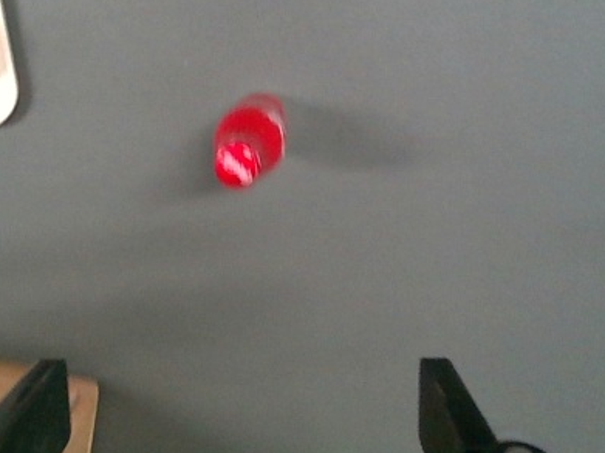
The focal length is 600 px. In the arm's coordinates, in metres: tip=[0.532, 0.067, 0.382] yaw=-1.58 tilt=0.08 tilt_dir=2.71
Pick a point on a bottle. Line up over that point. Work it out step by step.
Bottle: at (248, 143)
Going straight down, the gripper lands at: (275, 163)
Offset right in the image ≈ -0.015 m
Offset up in the image ≈ 0.021 m
Image right, in the arm's axes = (cos(yaw), sin(yaw)) = (cos(-1.58), sin(-1.58)) = (-0.009, -1.000)
Image up, in the arm's axes = (-sin(yaw), cos(yaw)) = (1.000, -0.009)
Move = offset right · image right + offset up · image up = -0.015 · (-0.009, -1.000) + 0.021 · (1.000, -0.009) = (0.021, 0.015) m
New position = tip + move = (0.532, 0.067) + (0.021, 0.015) = (0.553, 0.082) m
Distance to move = √(0.021² + 0.015²) = 0.026 m
Lined up before moving (within 0.02 m)? 0.026 ≥ 0.02, so no
